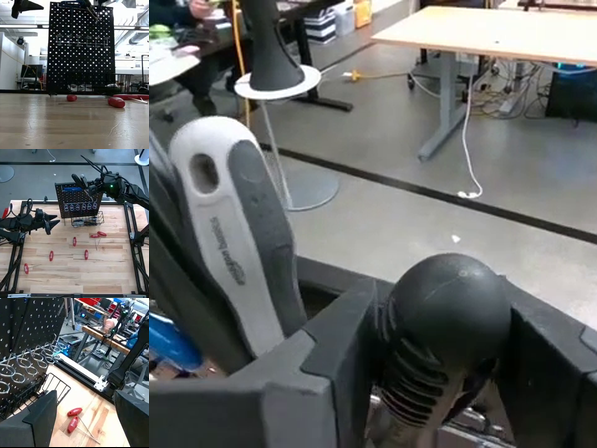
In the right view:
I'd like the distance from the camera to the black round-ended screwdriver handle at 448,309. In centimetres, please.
8.2
